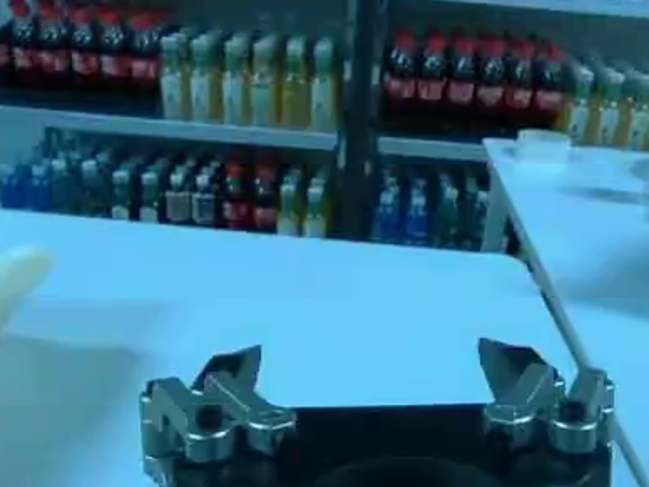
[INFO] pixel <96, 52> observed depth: 4.4 ft
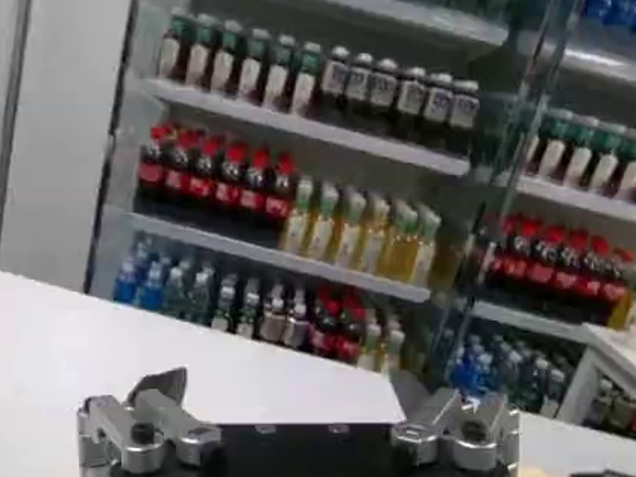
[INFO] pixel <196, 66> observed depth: 4.4 ft
